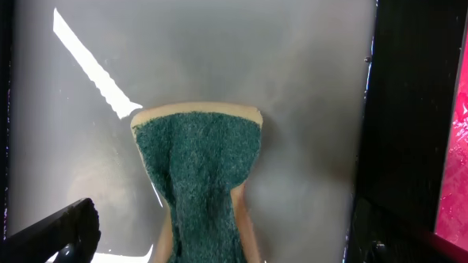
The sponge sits 3.0 cm from the gripper's fingertips.
